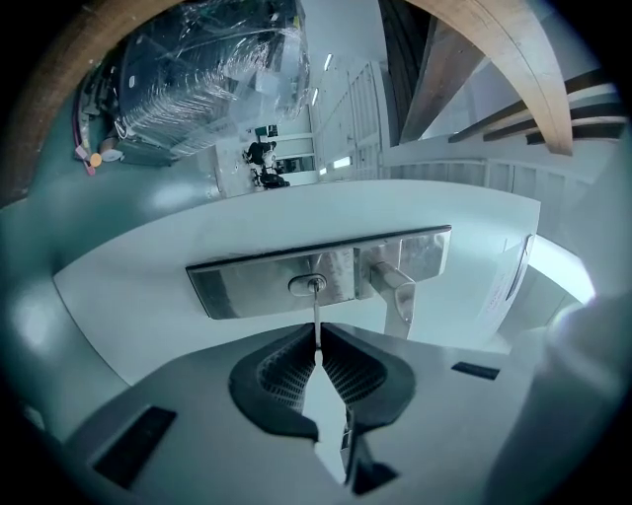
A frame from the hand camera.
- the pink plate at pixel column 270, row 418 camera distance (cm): not in this picture
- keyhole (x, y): column 308, row 286
